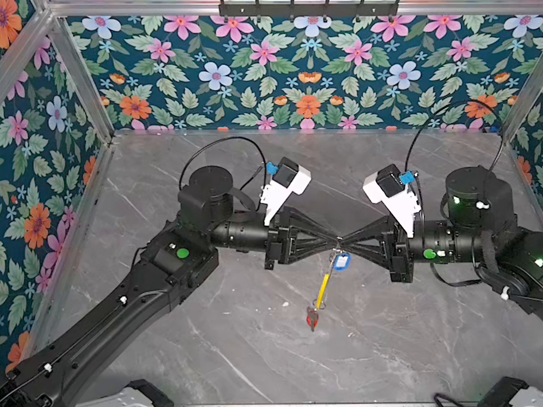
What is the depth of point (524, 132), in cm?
120.2
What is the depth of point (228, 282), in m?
0.946
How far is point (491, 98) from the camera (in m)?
1.178
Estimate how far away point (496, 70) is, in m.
1.109
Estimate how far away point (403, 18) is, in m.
0.997
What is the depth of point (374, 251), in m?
0.607
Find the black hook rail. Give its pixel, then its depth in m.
(361, 8), 0.933 m
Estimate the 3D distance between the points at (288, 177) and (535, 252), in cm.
30.6
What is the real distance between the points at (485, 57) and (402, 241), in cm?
76.2
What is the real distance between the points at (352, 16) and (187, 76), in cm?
45.7
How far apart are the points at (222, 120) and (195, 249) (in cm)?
71.9
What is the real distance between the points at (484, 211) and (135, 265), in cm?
42.6
